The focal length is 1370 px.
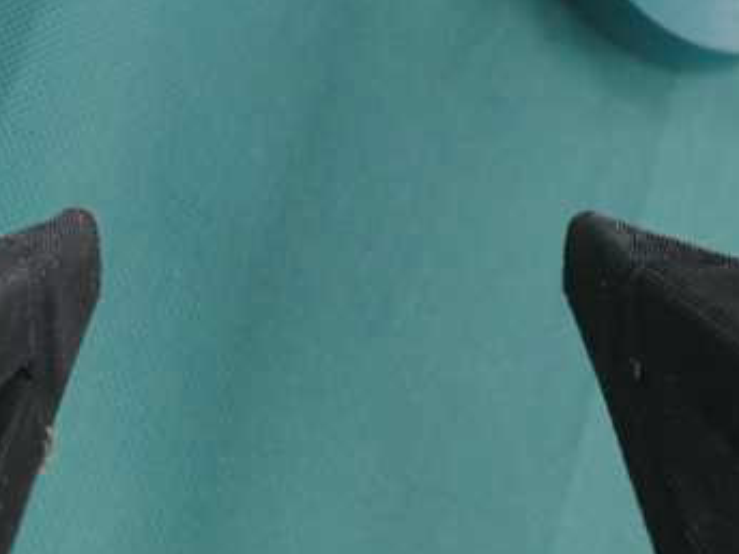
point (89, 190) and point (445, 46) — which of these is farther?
point (445, 46)

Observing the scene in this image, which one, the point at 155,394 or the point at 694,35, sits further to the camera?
the point at 694,35

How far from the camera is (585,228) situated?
161mm

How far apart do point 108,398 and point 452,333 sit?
69mm

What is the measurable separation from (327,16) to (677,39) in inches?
2.77

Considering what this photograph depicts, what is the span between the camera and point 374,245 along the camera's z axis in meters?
0.269

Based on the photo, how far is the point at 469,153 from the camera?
27.8 centimetres

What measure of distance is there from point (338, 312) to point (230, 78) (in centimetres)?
5.0

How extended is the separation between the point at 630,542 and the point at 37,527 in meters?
0.117

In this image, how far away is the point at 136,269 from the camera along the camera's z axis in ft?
0.832

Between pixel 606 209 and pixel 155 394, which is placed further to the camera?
pixel 606 209

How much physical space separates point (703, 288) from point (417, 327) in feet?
0.474

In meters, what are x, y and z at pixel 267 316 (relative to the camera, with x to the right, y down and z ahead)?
(-0.019, 0.008, 0.261)

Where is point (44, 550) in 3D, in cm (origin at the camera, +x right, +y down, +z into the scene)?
(-5.8, 4.9, 24.4)

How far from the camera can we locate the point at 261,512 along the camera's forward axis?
0.257 meters

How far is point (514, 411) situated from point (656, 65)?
8.0cm

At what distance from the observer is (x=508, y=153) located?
28.0cm

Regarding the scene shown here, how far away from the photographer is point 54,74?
0.826 ft

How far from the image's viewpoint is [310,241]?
0.870 ft

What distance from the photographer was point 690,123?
0.294m

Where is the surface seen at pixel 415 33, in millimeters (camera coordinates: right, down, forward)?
(9, -50, 276)
